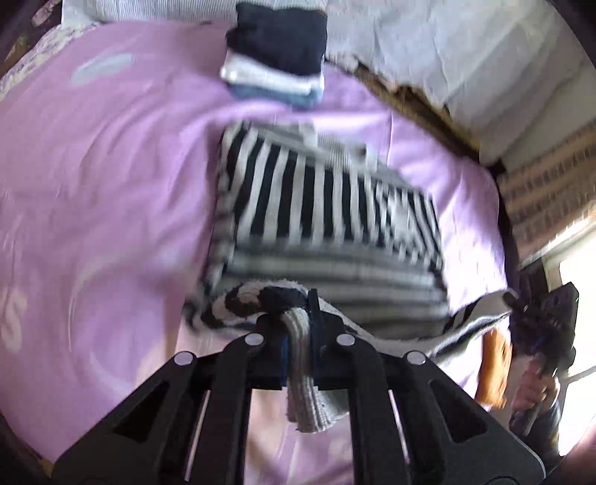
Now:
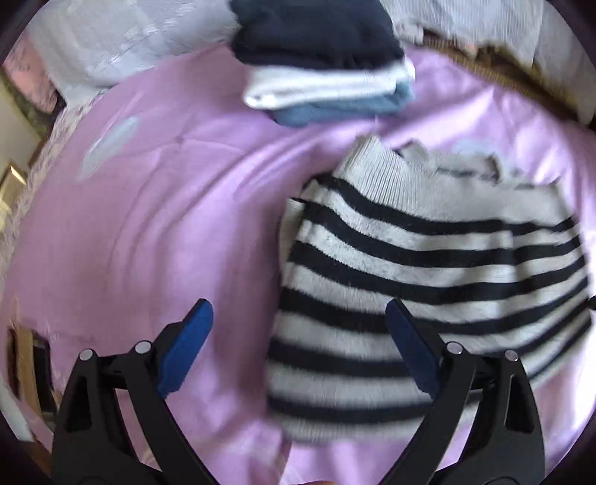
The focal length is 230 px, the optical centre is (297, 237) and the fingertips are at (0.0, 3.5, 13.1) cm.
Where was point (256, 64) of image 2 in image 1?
[237, 52]
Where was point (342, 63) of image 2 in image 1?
[283, 67]
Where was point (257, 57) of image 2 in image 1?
[240, 48]
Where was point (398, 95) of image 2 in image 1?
[311, 96]
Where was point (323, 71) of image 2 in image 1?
[271, 68]
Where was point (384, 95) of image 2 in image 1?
[300, 94]
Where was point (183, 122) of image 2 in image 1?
[170, 70]
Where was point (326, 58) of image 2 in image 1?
[275, 61]
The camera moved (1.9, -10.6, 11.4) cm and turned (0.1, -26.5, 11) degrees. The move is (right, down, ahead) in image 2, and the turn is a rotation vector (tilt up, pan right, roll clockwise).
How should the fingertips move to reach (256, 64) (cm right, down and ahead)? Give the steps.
In image 1: (237, 52)
Lens distortion: too large to triangulate
Depth by eye ≈ 17.5 cm
Right of the camera ≈ -4.0 cm
Down from the camera ≈ -17.0 cm
From the fingertips = (right, down, depth) - fingertips = (-4.0, -17.0, 17.5) - (0.0, 3.5, 13.1) = (-4.0, -20.5, 4.4) cm
Between the fingers? no
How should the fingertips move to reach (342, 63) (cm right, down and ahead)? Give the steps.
In image 1: (283, 67)
Lens distortion: too large to triangulate
Depth by eye ≈ 16.1 cm
Right of the camera ≈ 4.1 cm
Down from the camera ≈ -15.8 cm
From the fingertips = (right, down, depth) - fingertips = (4.1, -15.8, 16.1) - (0.0, 3.5, 13.1) = (4.1, -19.3, 3.0) cm
Between the fingers? no
